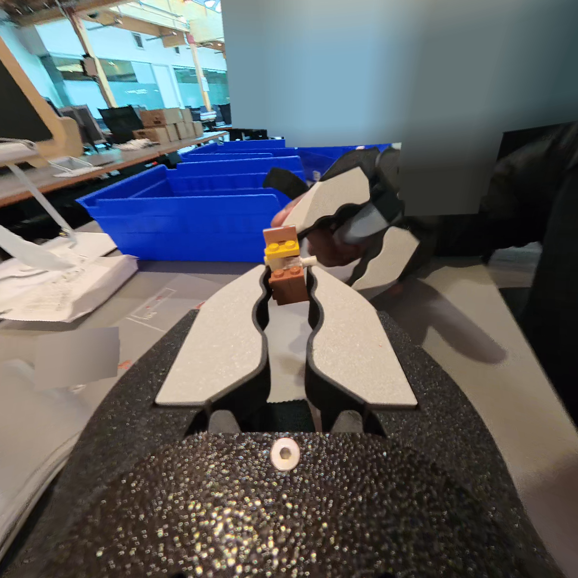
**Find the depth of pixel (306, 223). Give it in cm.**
I'd say 15.0 cm.

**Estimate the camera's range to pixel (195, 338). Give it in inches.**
It's 3.2 in away.

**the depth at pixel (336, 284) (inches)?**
Its depth is about 4.3 in.

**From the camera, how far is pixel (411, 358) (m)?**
The camera is 0.074 m from pixel (411, 358).

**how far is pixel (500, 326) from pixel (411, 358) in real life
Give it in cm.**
Looks like 22.7 cm.

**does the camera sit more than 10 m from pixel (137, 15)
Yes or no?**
no

